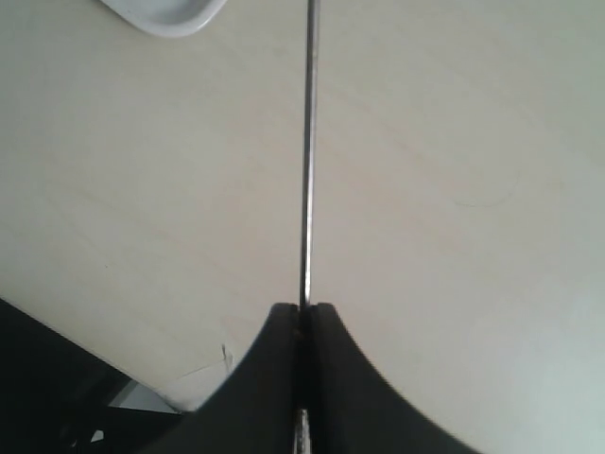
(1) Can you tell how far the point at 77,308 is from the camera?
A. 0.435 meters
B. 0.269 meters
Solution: B
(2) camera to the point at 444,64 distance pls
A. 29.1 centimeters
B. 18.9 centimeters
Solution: A
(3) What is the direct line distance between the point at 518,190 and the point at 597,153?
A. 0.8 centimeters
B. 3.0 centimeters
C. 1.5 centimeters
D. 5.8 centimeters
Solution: D
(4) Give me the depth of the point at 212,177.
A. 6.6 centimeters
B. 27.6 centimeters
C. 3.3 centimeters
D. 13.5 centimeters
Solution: B
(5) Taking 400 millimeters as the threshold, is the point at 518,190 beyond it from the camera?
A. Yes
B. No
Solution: B
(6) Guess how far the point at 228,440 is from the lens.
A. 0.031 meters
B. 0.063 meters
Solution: B
